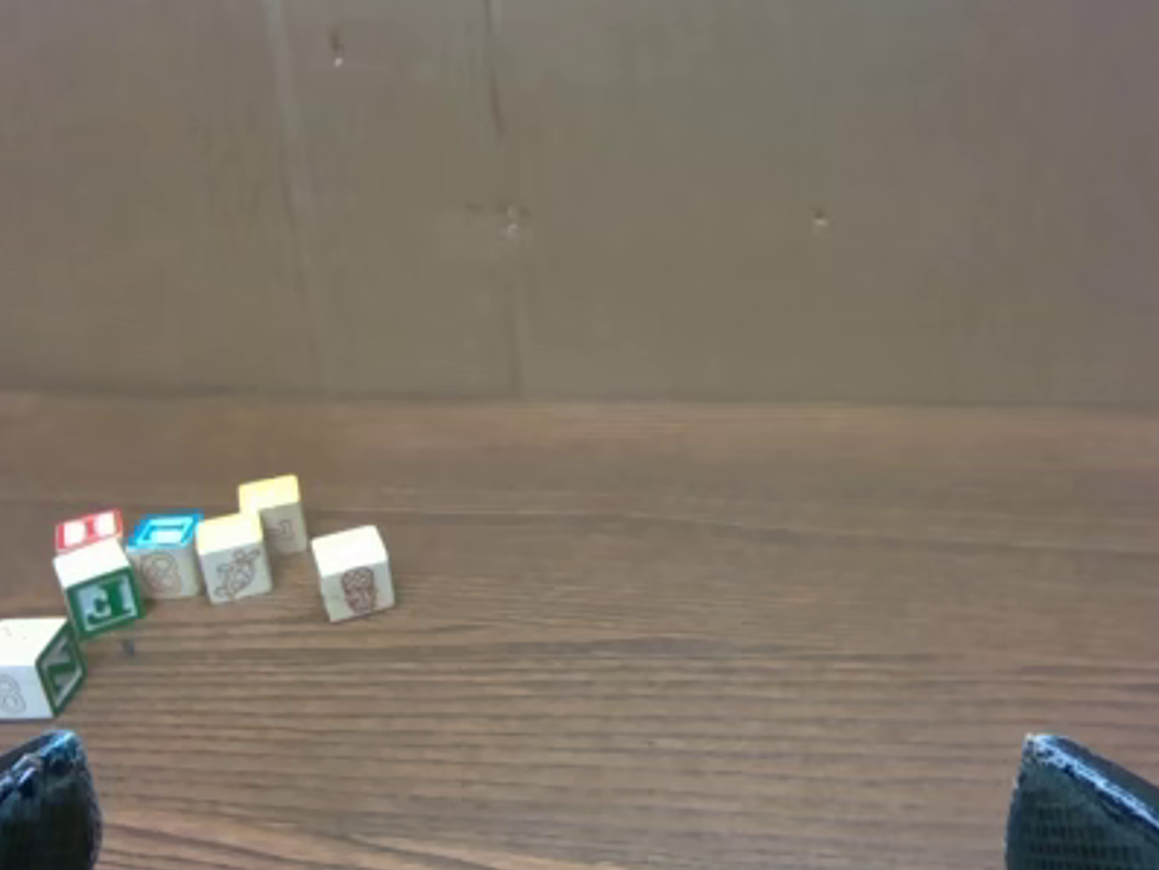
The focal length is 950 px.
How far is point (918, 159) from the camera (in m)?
0.544
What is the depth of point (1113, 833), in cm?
7.7
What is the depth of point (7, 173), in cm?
67.3
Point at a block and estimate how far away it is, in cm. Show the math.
Location: (24, 672)
Edge pixels: (23, 620), (23, 719)
Apparent size = 719 - 620 = 99 px
Real size ≈ 4.0 cm
Depth = focal length * real size / apparent size = 950 * 4.0 / 99 = 38.4 cm
